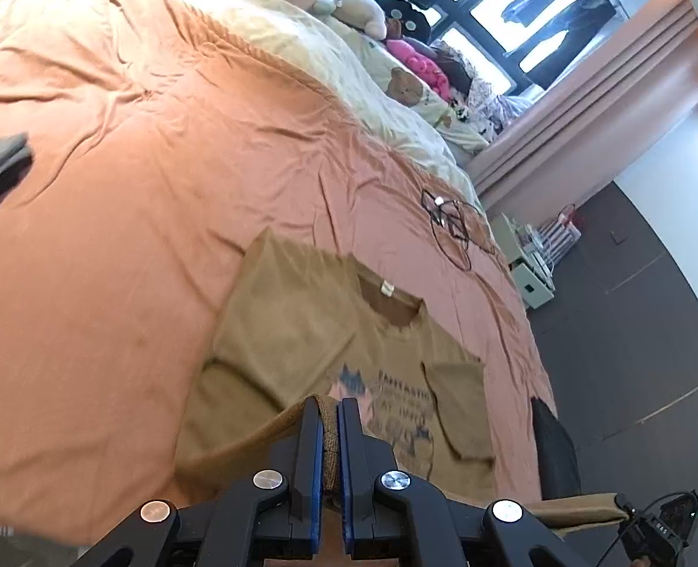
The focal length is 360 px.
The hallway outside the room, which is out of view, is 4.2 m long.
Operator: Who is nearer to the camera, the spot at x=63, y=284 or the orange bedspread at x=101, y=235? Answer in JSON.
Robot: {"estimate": "spot at x=63, y=284"}
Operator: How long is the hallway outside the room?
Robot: The hallway is 4.2 m long.
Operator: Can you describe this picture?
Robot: A dark robotic gripper holds part of a brown printed shirt laid out on an orange bedspread, with a window, a pink curtain and soft toys in the background.
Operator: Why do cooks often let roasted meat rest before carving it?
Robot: Resting helps the meat hold on to its juices when it is cut.
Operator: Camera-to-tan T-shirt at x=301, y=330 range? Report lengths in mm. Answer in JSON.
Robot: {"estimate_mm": 447}
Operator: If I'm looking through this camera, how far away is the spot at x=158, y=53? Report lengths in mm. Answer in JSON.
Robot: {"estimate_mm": 601}
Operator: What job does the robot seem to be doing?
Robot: Folding a shirt
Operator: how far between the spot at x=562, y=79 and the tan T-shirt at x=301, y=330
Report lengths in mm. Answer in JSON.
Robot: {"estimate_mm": 1815}
